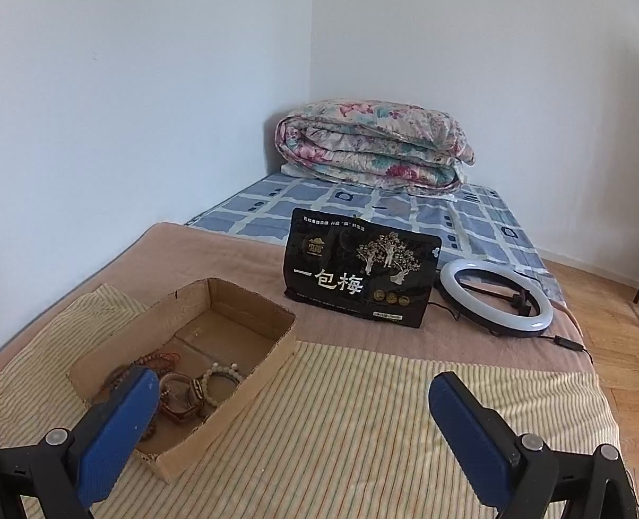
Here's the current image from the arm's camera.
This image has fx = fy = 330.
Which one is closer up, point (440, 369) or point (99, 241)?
point (440, 369)
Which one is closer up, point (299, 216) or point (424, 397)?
point (424, 397)
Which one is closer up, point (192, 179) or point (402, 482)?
point (402, 482)
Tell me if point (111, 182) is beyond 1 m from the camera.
nope
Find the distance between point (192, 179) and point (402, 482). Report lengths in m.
0.843
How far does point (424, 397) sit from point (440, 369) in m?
0.060
